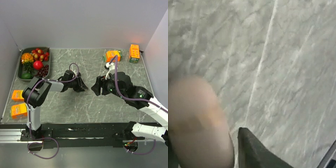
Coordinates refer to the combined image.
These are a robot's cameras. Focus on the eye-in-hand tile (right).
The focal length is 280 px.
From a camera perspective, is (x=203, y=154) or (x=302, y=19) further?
(x=302, y=19)

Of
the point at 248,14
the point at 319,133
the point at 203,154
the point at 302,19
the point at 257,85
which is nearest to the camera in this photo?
the point at 203,154

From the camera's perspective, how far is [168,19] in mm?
123

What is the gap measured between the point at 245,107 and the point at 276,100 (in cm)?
5.1

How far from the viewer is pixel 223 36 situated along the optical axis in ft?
0.529

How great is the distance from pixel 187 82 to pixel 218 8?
60mm

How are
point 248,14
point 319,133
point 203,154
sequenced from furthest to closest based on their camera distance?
point 319,133 > point 248,14 > point 203,154

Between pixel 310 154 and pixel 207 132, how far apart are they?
346 mm

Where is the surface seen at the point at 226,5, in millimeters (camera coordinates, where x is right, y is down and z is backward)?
(-14, -43, -156)

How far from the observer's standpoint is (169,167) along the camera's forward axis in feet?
0.383

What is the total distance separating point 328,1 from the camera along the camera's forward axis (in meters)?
0.293

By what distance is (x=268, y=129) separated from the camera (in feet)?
0.840

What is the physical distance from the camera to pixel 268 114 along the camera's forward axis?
24.6 cm

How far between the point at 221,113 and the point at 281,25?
12.7 cm

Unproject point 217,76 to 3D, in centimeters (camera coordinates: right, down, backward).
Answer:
(-2.1, -0.4, -16.7)

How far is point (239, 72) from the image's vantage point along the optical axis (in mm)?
187

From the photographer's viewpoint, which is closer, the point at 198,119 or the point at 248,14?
the point at 198,119

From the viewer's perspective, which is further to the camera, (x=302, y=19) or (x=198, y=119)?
(x=302, y=19)

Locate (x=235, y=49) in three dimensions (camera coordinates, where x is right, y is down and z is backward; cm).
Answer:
(-1.0, -2.1, -17.6)

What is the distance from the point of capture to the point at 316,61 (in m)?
0.315

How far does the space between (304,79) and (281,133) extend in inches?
2.41

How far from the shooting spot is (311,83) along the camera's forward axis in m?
0.323
